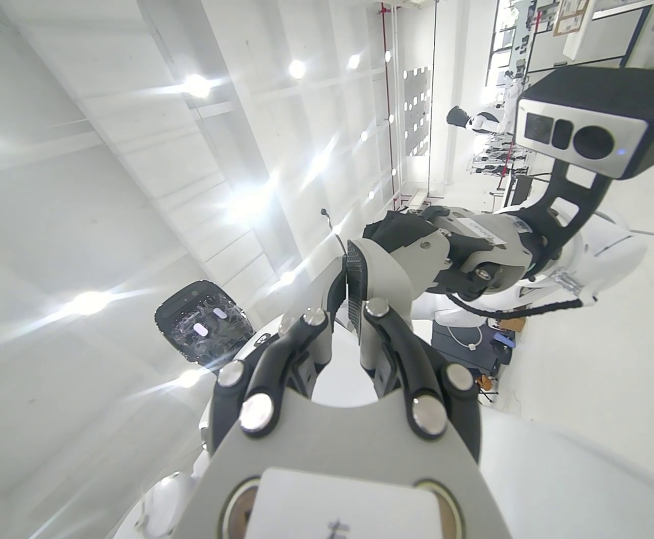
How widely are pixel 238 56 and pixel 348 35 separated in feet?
10.020

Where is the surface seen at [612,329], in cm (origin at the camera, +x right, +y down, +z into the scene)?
(155.9, 45.7, 133.1)

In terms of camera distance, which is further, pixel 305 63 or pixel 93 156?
pixel 305 63

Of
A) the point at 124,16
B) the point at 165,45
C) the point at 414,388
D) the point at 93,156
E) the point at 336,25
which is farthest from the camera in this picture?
the point at 336,25

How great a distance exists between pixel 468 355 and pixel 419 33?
738.0 centimetres

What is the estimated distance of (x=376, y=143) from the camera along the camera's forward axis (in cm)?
644.6

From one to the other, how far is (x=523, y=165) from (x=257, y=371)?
6.327m

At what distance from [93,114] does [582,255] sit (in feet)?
10.233

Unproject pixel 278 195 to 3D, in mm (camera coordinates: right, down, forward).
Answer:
(-1122, -929, 3720)

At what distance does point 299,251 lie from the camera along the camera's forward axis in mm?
4533

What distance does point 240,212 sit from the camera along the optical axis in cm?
338.7

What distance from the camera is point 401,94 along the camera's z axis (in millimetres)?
6415

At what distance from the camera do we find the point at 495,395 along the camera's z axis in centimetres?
238.3

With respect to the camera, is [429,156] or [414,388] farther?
[429,156]

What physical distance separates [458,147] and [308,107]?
435.2 centimetres

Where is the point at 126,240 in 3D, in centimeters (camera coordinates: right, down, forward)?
(-244.1, -12.6, 253.0)

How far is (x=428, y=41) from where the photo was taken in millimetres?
5675

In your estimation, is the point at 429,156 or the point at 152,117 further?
the point at 429,156

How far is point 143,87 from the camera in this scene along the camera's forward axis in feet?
7.017

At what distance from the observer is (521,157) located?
4.891 meters

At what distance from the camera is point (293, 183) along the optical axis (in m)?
4.092

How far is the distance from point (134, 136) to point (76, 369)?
7.930 ft

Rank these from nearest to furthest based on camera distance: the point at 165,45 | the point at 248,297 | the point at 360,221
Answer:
the point at 165,45 < the point at 248,297 < the point at 360,221
